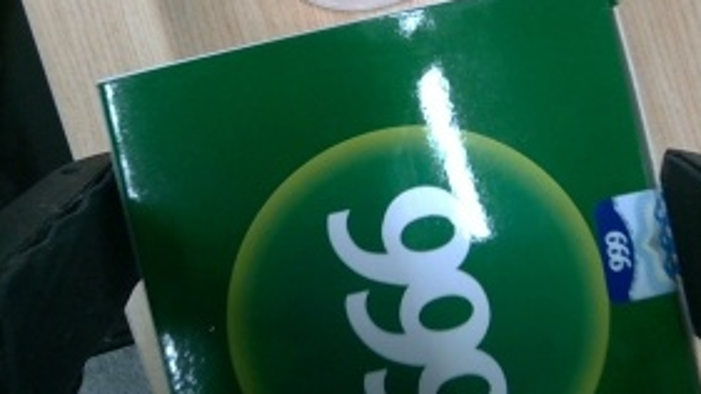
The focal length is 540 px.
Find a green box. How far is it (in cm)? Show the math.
Pixel: (392, 205)
Opposite edges: (153, 310), (657, 198)
Span in the image = sqrt((657 - 153)^2 + (310 - 198)^2) = 516 px
Real span: about 7.3 cm
Distance = focal length * real span / span in the image = 540 * 7.3 / 516 = 7.6 cm
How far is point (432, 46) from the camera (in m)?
0.077
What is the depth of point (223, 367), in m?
0.079
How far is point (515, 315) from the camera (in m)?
0.077
